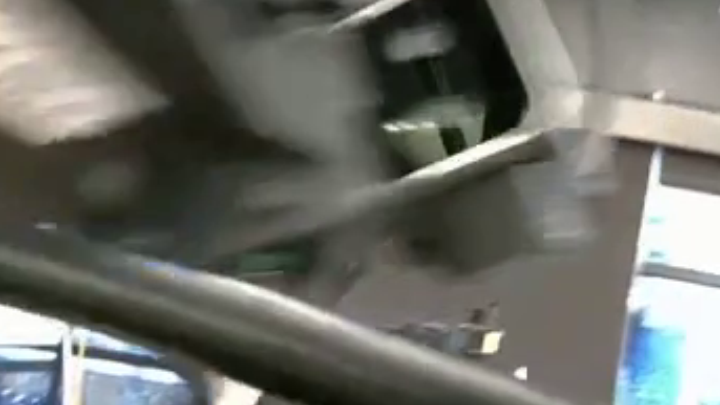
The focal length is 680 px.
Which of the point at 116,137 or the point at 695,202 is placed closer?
the point at 116,137

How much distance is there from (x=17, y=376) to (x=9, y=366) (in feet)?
0.367

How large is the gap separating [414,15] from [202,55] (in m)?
0.076

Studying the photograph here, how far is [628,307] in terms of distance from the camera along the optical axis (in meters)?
3.465

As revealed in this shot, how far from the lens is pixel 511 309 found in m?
3.299

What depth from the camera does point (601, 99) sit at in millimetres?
3392

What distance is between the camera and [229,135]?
10.0cm

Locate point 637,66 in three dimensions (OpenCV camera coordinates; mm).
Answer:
(1245, -612, 3422)

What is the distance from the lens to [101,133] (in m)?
0.095

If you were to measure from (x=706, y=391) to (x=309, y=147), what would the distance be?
400.8 cm

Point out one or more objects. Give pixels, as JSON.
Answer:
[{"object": "thick dark cable", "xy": [198, 332]}]

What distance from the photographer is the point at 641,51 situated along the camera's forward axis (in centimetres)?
342.7

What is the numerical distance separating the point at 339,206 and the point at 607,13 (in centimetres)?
358.5

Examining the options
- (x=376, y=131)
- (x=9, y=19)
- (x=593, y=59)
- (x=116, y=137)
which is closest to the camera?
(x=9, y=19)

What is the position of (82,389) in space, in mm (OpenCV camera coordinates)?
(-1237, 831, 2825)

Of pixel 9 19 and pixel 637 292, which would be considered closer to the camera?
pixel 9 19

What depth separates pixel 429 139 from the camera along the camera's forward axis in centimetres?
15.0

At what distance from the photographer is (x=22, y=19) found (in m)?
0.077
